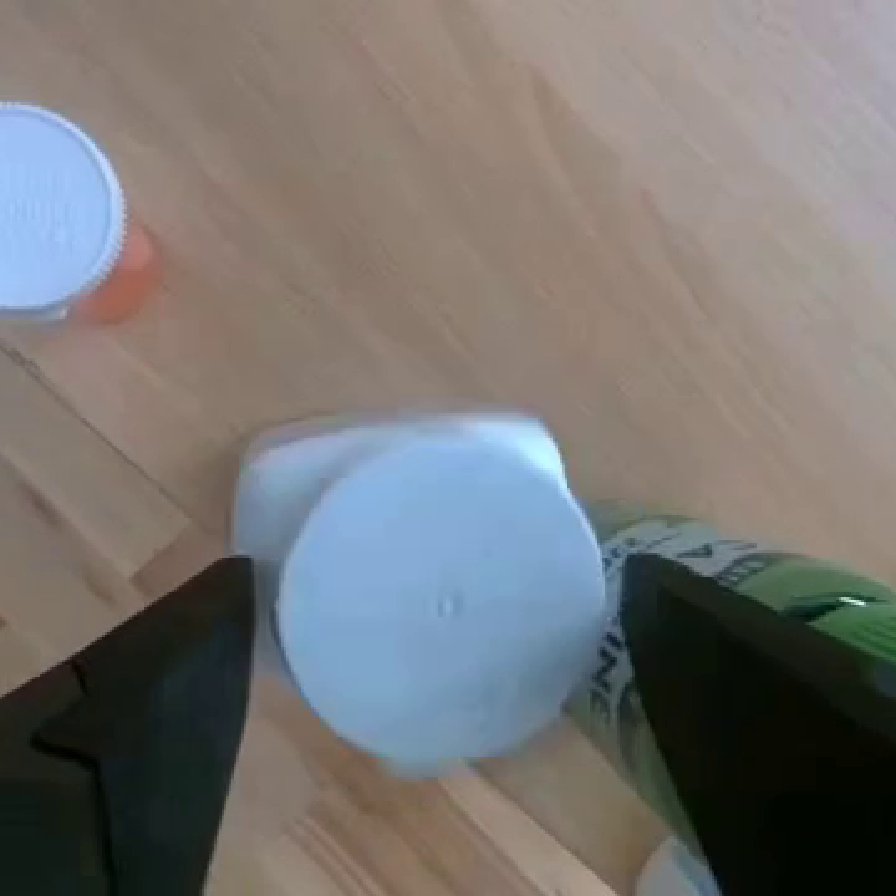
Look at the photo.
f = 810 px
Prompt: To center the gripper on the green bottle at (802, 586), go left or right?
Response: right

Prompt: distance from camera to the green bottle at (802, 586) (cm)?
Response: 11.0cm

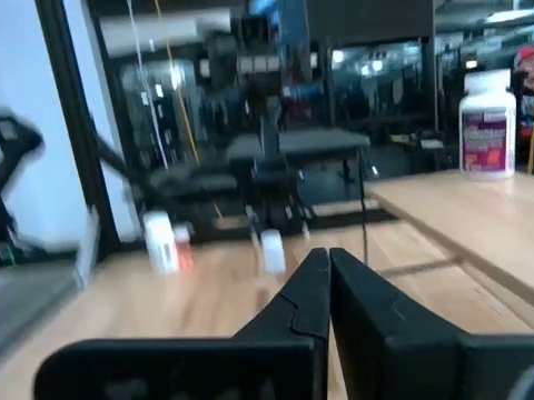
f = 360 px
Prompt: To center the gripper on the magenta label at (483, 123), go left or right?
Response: right

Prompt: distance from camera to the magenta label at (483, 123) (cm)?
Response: 43.4cm

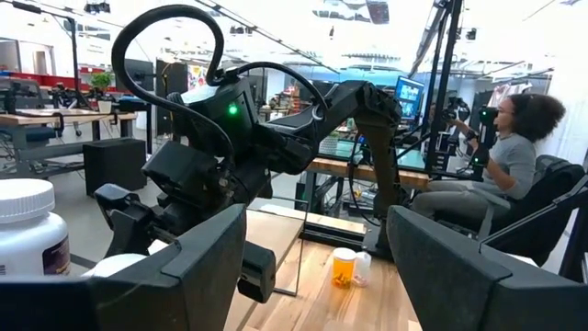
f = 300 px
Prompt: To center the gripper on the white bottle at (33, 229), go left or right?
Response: left

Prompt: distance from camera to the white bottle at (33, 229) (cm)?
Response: 24.5cm

